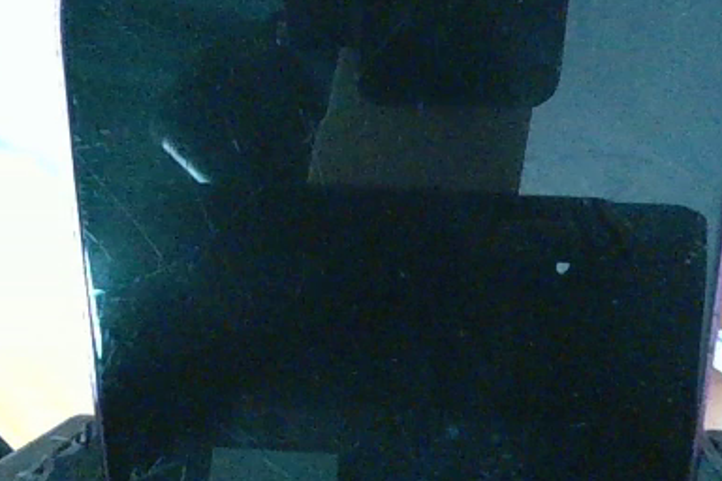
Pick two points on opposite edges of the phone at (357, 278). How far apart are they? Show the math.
Physical size ≈ 6.8 cm
Edge pixels: (87, 278), (719, 278)
Size in the image = 719 - 87 = 632 px
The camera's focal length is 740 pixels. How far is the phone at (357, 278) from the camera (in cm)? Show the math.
Depth = focal length × physical size / size in the image = 740 × 6.8 / 632 = 8.0 cm
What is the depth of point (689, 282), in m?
0.08
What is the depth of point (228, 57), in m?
0.07
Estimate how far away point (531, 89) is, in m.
0.07
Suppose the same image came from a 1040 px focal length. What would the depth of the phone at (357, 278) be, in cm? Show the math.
Depth = focal length × physical size / size in the image = 1040 × 6.8 / 632 = 11.2 cm
